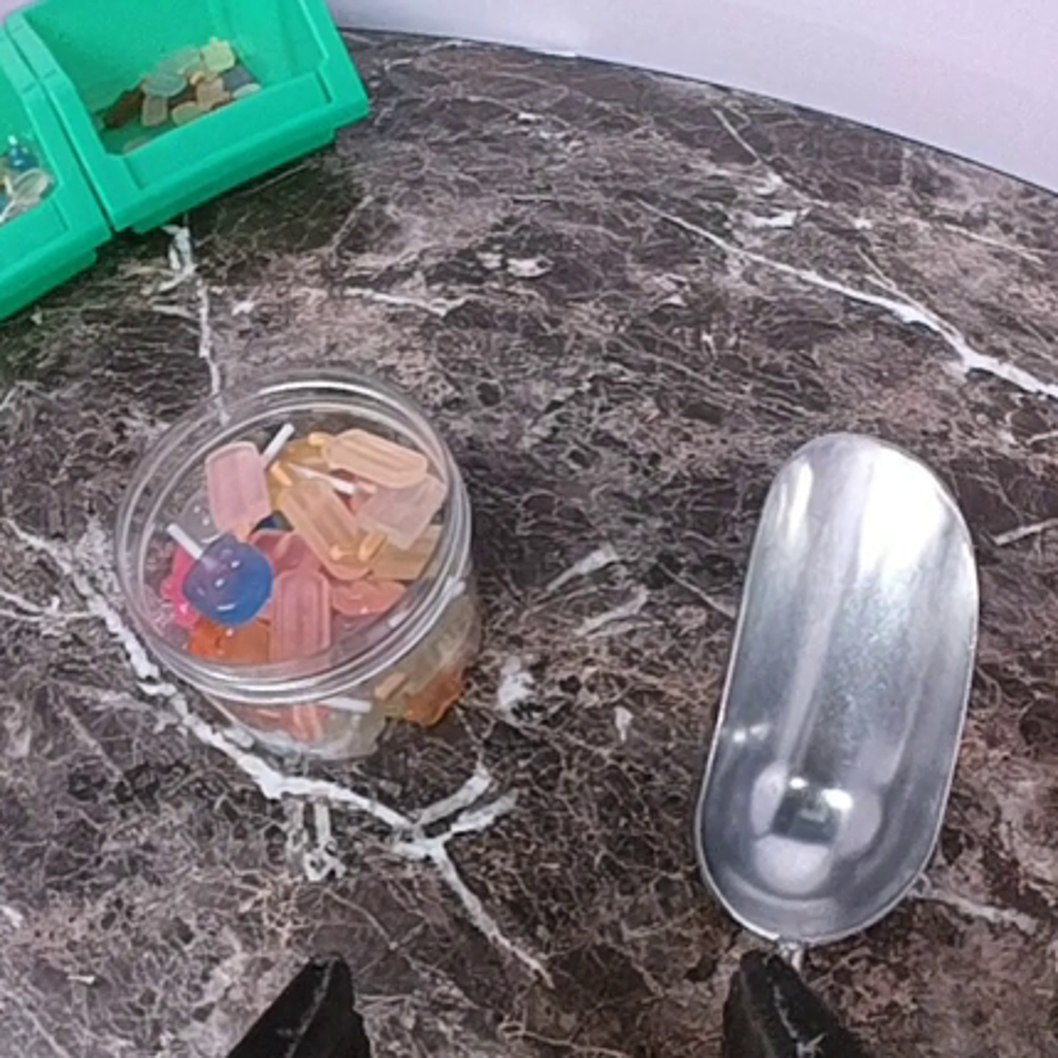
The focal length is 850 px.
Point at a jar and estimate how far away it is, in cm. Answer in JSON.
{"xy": [326, 704], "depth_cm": 18.4}
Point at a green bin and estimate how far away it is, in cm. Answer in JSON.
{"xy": [90, 38], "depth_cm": 34.5}
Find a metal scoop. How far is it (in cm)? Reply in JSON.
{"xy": [842, 721], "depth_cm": 16.8}
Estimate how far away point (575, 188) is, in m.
0.329
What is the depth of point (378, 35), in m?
0.409
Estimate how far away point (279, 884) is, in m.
0.201
